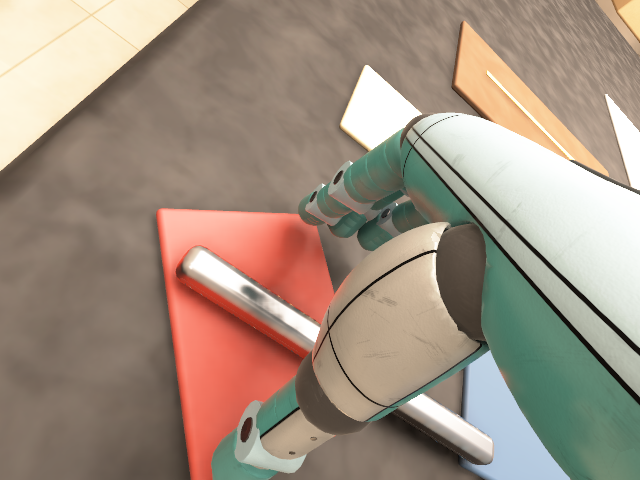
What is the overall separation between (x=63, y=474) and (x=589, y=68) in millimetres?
1247

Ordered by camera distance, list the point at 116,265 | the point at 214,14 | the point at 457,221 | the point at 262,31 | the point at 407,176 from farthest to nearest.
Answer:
the point at 262,31, the point at 214,14, the point at 116,265, the point at 407,176, the point at 457,221

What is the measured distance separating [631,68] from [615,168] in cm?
96.3

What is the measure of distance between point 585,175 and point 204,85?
0.783 feet

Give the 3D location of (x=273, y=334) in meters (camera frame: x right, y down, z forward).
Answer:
(-0.023, 0.047, 0.203)

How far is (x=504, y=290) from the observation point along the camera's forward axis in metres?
0.07

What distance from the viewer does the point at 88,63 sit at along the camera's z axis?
41.84 inches

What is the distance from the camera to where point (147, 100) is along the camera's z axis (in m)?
0.23

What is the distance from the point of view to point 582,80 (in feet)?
2.96

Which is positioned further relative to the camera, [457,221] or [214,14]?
[214,14]

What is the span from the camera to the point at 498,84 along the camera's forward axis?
551 millimetres

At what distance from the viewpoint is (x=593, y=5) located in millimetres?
1509

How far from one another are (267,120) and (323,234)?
0.09 metres

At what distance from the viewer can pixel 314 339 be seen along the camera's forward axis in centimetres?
20.6

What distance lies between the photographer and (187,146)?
0.24 meters

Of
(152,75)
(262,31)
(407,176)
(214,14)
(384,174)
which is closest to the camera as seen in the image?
(407,176)

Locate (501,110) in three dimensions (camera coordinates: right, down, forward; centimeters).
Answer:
(23.4, -16.7, 52.6)

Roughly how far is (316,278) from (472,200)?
162 millimetres

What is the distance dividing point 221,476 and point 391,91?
13.60 inches

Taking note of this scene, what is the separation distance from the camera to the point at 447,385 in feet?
0.93

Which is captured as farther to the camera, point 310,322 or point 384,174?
point 310,322

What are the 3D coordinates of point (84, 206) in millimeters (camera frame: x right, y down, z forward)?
(-111, -16, 191)

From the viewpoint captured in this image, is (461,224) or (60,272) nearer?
(461,224)
